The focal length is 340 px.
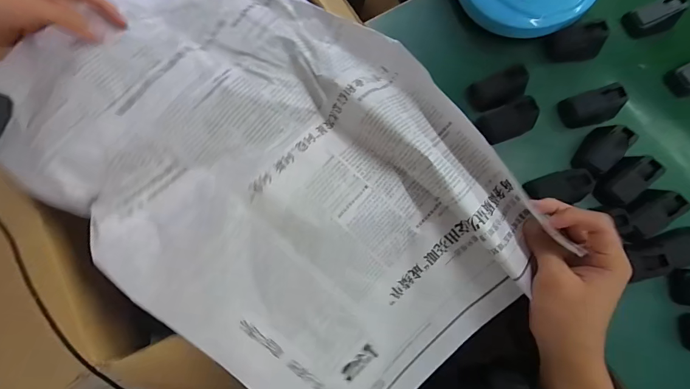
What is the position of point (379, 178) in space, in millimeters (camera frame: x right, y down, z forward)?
(36, -16, 357)

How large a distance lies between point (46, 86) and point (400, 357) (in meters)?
0.444

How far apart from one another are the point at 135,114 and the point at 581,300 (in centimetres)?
43.8

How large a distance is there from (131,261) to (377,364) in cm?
25.5

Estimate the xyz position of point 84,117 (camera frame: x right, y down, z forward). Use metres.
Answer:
(-0.250, -0.074, 0.327)

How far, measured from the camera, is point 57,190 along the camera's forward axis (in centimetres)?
31.1

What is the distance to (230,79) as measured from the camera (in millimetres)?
345

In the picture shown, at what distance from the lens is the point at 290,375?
1.087ft

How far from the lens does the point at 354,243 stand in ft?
1.119

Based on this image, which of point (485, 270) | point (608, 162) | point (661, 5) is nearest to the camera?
point (485, 270)

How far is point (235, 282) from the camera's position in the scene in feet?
1.028

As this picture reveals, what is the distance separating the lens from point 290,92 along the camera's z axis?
36.1cm

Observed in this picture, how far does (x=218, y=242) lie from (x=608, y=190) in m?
0.468

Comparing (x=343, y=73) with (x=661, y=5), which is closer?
(x=343, y=73)

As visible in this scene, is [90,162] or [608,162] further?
[608,162]

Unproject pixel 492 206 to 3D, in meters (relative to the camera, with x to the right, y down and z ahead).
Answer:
(0.143, 0.011, 0.334)

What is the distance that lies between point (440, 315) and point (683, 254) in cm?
31.3

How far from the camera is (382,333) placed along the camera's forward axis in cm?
35.5

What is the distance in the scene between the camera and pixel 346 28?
37.6cm

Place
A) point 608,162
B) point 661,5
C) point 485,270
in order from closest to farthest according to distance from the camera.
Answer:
point 485,270 < point 608,162 < point 661,5

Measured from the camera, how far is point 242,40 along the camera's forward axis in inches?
14.45

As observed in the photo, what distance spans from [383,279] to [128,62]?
34.0 centimetres

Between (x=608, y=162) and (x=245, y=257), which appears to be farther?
(x=608, y=162)
